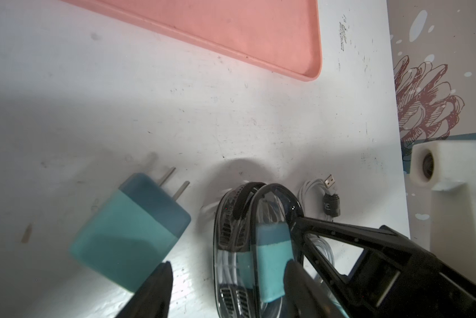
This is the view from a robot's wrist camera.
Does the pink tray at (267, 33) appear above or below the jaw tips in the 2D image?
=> above
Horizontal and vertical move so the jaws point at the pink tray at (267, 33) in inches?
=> 2 to the right, then 4 up
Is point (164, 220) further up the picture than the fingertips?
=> yes
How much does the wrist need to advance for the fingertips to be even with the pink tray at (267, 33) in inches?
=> 7
